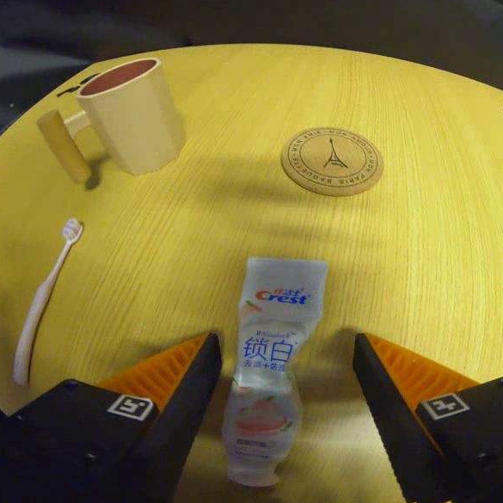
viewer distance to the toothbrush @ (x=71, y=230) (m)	0.195
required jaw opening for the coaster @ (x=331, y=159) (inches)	3.7
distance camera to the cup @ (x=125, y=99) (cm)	16.8
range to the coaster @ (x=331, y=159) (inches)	9.7
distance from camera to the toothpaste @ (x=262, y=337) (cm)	14.5
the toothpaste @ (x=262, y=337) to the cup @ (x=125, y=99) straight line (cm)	21.4
